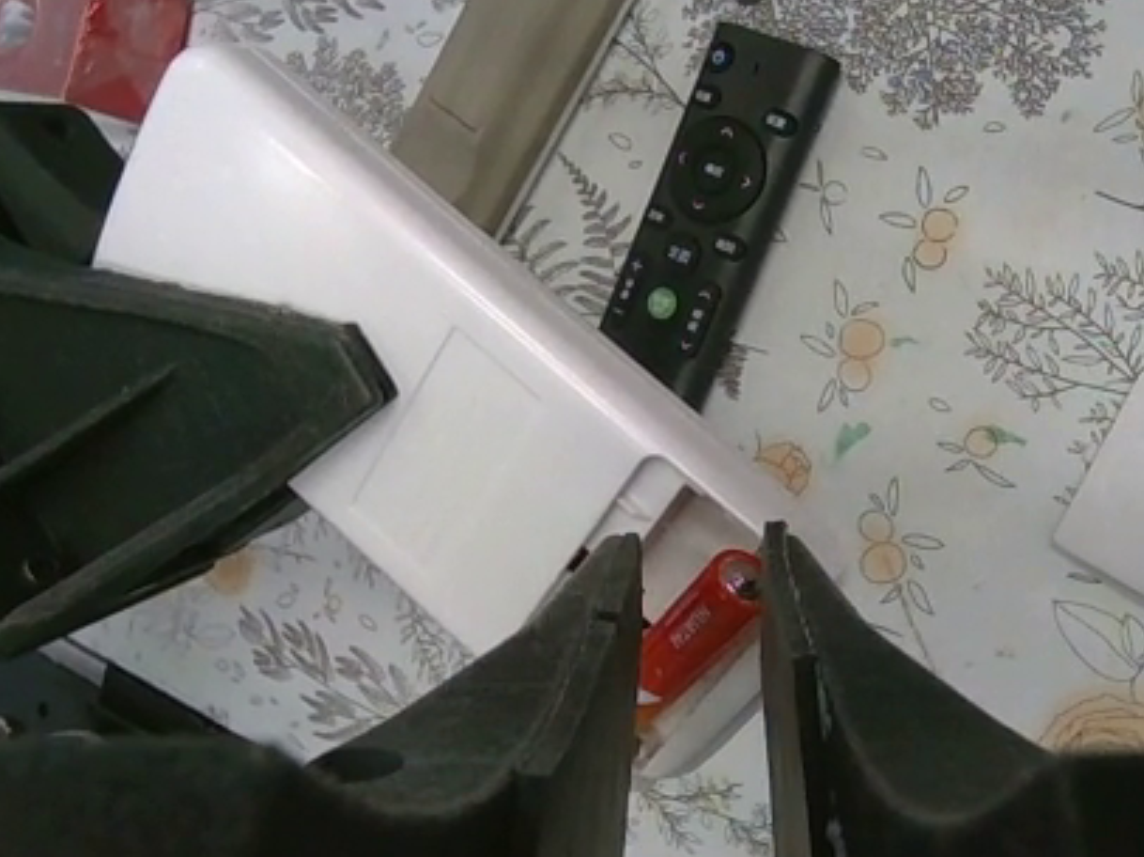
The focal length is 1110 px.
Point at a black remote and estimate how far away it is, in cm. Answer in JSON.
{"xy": [762, 91], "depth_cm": 30.2}
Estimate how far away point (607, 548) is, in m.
0.140
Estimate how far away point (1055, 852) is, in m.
0.037
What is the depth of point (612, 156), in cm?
34.0
